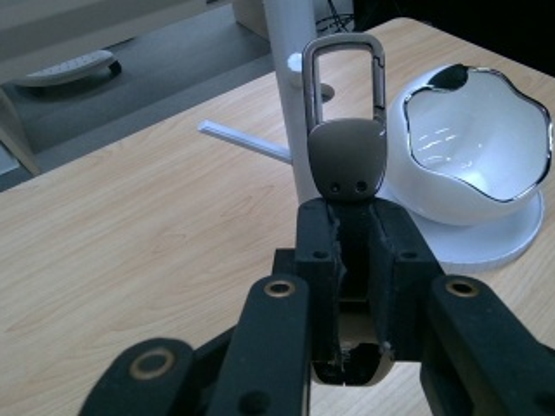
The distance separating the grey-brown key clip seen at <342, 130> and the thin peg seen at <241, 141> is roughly 9 cm.
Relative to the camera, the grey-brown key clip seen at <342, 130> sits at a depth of 11 cm.
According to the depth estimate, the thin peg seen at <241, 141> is 19 cm from the camera.
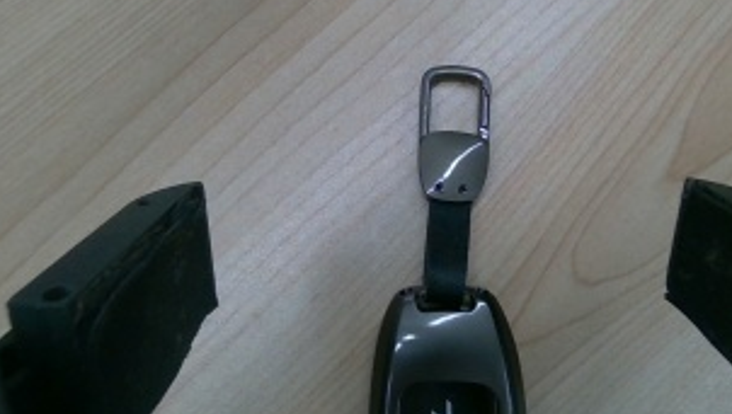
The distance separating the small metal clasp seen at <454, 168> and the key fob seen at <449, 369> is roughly 5 cm.
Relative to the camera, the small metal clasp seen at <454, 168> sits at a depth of 15 cm.
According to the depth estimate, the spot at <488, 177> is 16 cm from the camera.
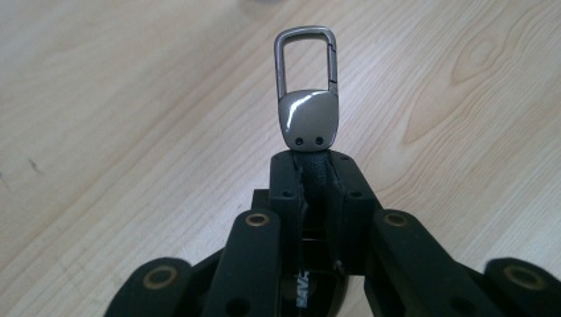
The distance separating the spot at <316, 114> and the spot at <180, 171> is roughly 11 cm.
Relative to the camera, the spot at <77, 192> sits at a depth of 19 cm.
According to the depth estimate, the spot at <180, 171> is 19 cm from the camera.
